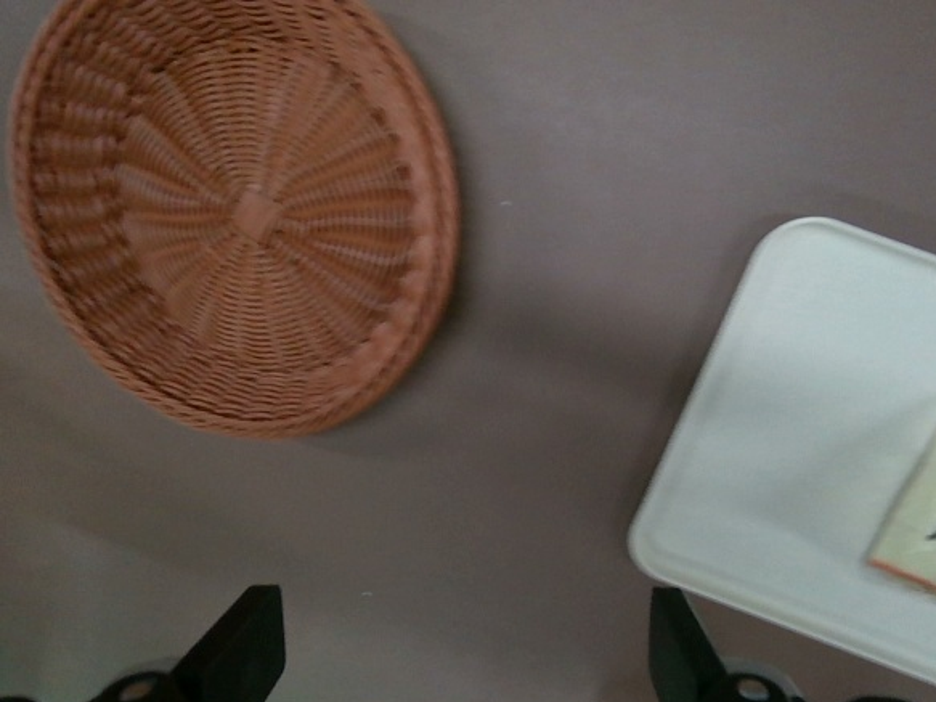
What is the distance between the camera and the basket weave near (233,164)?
41.3 centimetres

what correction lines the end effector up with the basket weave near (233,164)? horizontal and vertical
left: 17.6 centimetres, up: 16.1 centimetres

